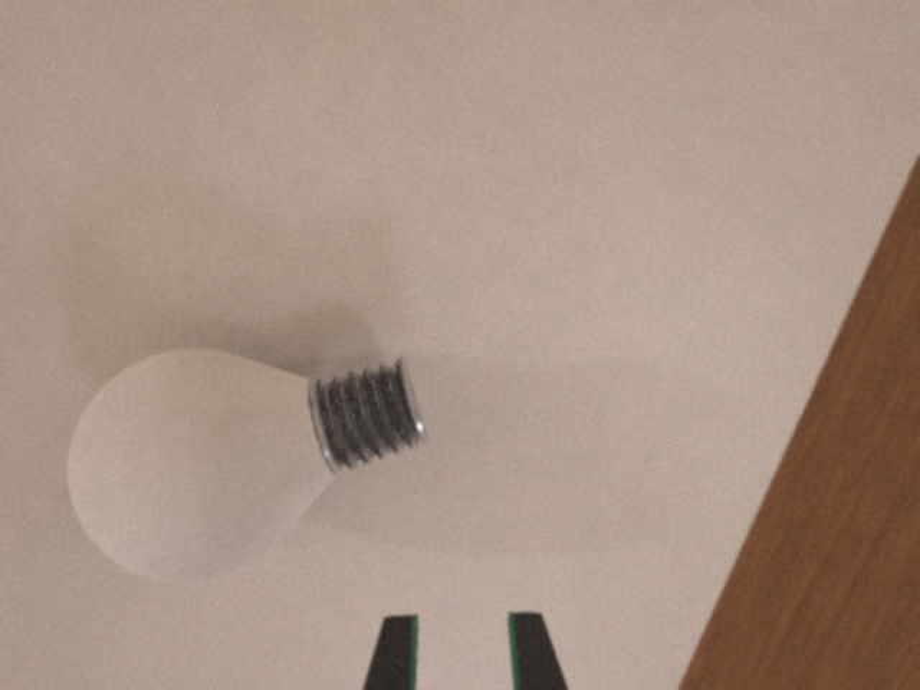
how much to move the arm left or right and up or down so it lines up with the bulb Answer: Left 54 mm / up 10 mm
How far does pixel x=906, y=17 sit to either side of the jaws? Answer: Right 126 mm
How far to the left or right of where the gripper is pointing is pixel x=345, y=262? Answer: Left 32 mm
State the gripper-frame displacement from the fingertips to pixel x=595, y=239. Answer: Right 40 mm / up 38 mm / forward 109 mm
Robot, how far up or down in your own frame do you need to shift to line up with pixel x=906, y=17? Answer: Up 96 mm
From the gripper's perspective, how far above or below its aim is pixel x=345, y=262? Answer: Up 34 mm
